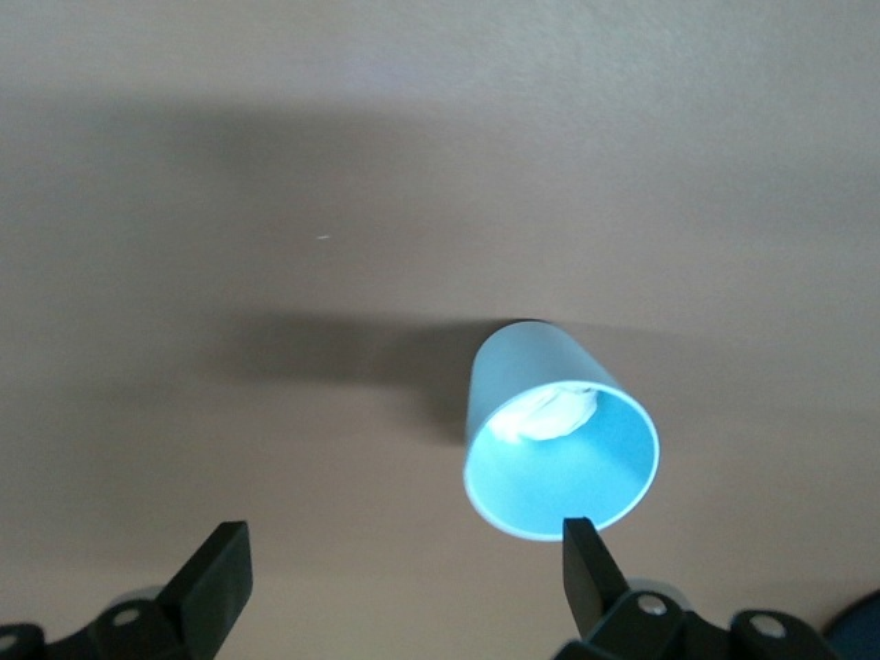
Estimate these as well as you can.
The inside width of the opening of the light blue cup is 0.071 metres.
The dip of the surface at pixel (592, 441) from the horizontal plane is 79 degrees.
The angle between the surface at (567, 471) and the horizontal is 80 degrees.
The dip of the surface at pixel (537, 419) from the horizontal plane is 10 degrees.
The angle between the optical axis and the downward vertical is 25 degrees.
